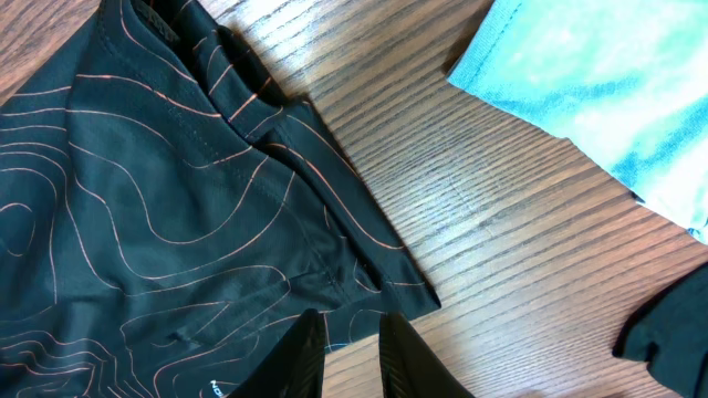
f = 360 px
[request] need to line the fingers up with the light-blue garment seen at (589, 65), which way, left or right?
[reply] right
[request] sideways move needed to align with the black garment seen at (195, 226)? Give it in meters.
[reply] left: 0.078 m
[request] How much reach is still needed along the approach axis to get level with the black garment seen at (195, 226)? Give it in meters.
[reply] approx. 0.083 m
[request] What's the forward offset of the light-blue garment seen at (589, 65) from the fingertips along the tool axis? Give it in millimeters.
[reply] approx. 78 mm
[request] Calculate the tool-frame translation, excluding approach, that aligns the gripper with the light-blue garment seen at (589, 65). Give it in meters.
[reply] right: 0.094 m, then up: 0.060 m
